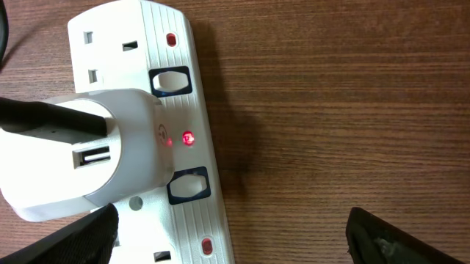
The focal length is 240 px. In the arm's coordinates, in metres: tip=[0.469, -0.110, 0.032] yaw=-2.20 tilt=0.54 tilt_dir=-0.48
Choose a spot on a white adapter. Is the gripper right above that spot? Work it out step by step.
White adapter: pixel (64, 178)
Where the gripper would land: (239, 200)
Error right in the image ≈ -0.061 m
Error up in the image ≈ 0.016 m
Image right, in the arm's axes = (cos(yaw), sin(yaw)) = (cos(-2.20), sin(-2.20)) = (-0.589, -0.808)
Image up, in the arm's axes = (-sin(yaw), cos(yaw)) = (0.808, -0.589)
Move = error right × image right + error up × image up = -0.061 × (-0.589, -0.808) + 0.016 × (0.808, -0.589) = (0.049, 0.040) m
Goal = tip + move = (0.469, -0.110) + (0.049, 0.040) = (0.518, -0.070) m
Length of the move = √(0.049² + 0.040²) = 0.063 m
Lined up (within 0.02 m)? 0.063 ≥ 0.02, so no
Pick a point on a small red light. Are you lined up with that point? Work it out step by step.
Small red light: pixel (188, 136)
Where the gripper would land: (239, 200)
Error right in the image ≈ -0.024 m
Error up in the image ≈ 0.035 m
Image right, in the arm's axes = (cos(yaw), sin(yaw)) = (cos(-2.20), sin(-2.20)) = (-0.589, -0.808)
Image up, in the arm's axes = (-sin(yaw), cos(yaw)) = (0.808, -0.589)
Move = error right × image right + error up × image up = -0.024 × (-0.589, -0.808) + 0.035 × (0.808, -0.589) = (0.042, -0.001) m
Goal = tip + move = (0.469, -0.110) + (0.042, -0.001) = (0.511, -0.111) m
Length of the move = √(0.042² + (-0.001)²) = 0.042 m
Lined up (within 0.02 m)? 0.042 ≥ 0.02, so no
